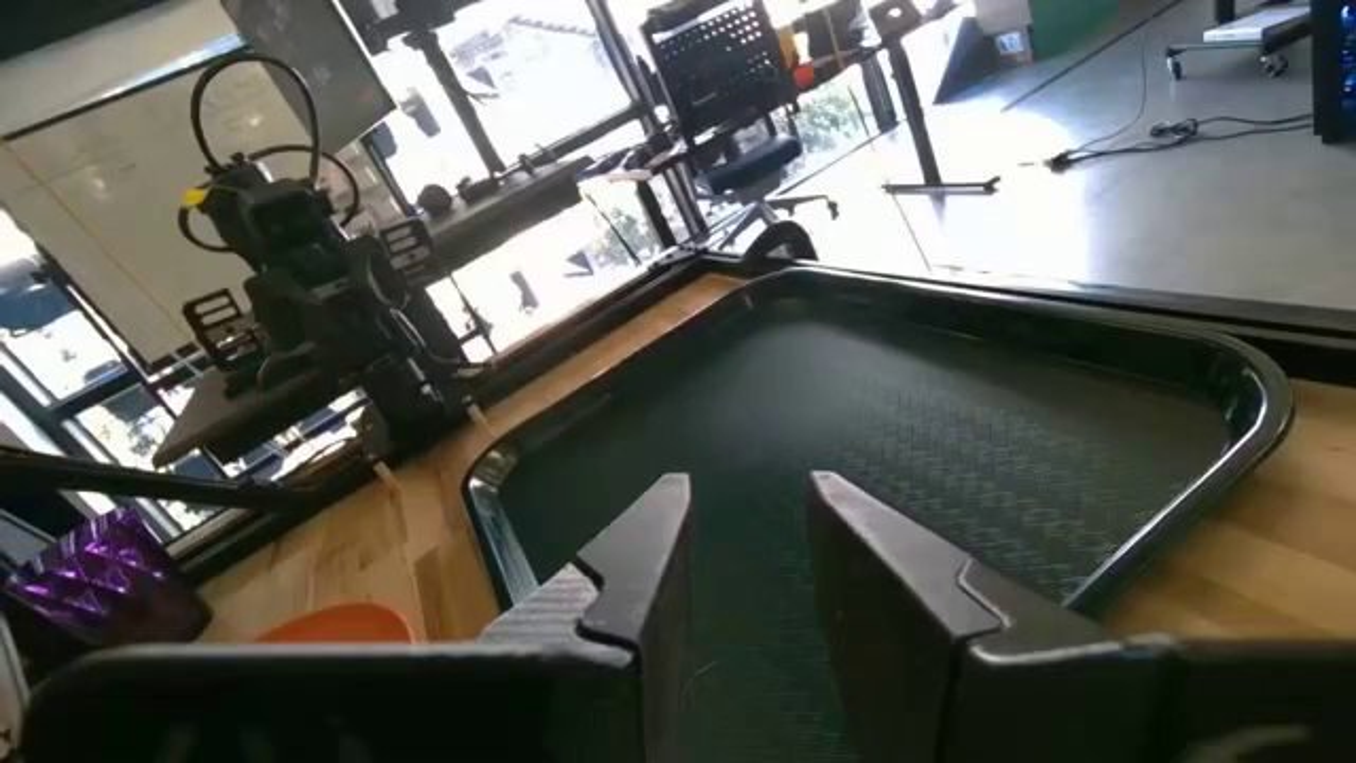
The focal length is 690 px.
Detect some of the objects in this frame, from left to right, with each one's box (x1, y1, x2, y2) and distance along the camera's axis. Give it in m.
whiteboard: [0, 64, 307, 360], 2.273 m
shiny purple cup: [4, 509, 212, 649], 0.565 m
orange plastic bowl: [256, 602, 415, 644], 0.415 m
black desk: [426, 157, 593, 278], 1.188 m
black office chair: [642, 0, 837, 246], 2.466 m

